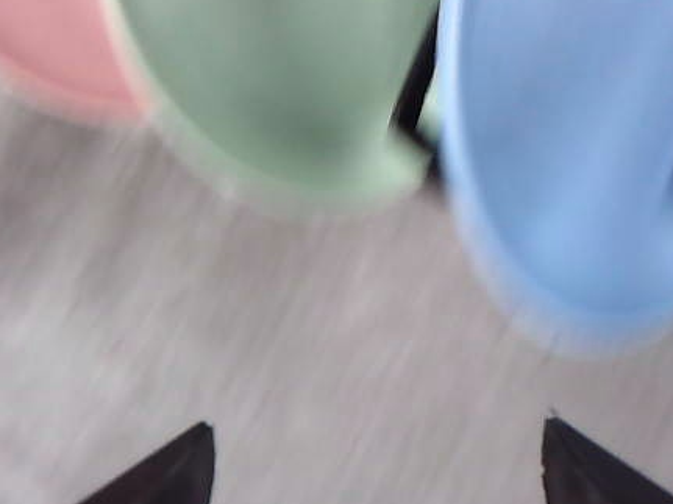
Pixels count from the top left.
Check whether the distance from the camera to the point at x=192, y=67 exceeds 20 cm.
yes

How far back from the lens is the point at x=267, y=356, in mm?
391 mm, roughly.

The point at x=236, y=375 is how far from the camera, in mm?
Around 397 mm.

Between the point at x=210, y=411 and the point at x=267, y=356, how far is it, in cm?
4.7 cm or so.

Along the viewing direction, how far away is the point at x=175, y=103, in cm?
Roughly 28.9 cm.

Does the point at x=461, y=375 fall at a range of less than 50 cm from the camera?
yes

